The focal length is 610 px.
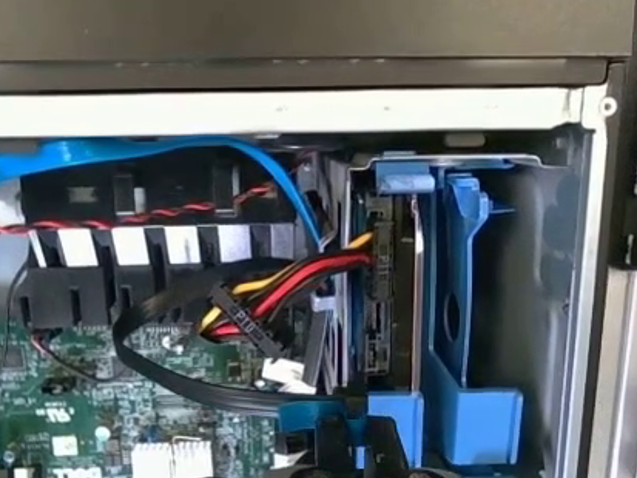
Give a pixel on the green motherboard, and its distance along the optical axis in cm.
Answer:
(34, 415), 33.2 cm

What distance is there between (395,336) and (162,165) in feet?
0.350

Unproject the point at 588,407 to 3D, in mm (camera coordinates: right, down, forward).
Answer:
(86, 54, 191)

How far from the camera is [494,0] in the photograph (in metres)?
0.162

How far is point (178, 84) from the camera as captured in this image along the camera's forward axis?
16.0cm

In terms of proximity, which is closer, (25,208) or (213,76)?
(213,76)

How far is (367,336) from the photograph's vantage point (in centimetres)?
19.6

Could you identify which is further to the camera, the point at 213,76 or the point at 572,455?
the point at 572,455

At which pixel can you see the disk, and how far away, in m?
(383,298), 0.192 m

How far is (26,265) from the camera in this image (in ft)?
0.798

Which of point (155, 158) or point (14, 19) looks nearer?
point (14, 19)

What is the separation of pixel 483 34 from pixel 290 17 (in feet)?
0.167

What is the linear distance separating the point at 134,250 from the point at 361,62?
0.126 metres

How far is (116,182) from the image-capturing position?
8.74 inches

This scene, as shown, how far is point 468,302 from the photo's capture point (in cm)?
21.6

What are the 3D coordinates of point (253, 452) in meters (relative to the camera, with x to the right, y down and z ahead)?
(-0.038, 0.124, 0.346)

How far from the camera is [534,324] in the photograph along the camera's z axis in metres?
0.220

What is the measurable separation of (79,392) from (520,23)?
0.289 metres

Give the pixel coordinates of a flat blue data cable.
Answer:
(102, 151)

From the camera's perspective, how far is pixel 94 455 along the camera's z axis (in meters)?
0.339
